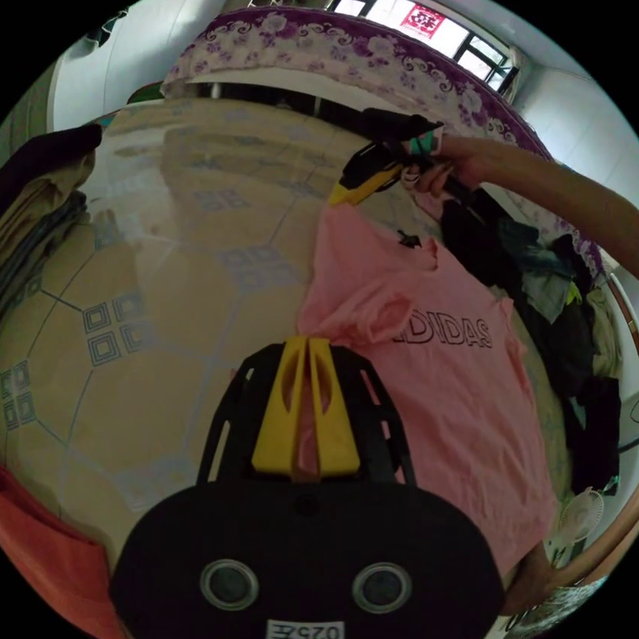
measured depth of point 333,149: 26.0in.
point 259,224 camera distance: 12.7in.
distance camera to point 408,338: 11.1in.
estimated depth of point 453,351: 12.1in.
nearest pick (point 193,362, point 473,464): Point 193,362.
